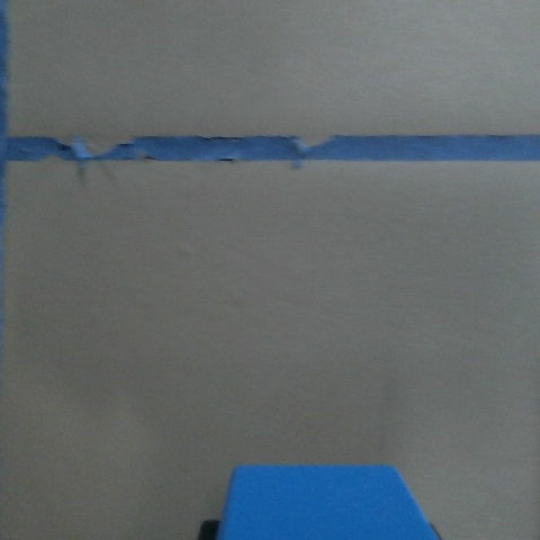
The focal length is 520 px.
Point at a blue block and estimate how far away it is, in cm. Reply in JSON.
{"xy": [277, 501], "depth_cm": 13.3}
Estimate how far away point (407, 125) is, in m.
0.203
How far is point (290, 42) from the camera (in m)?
0.208
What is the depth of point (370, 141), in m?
0.204
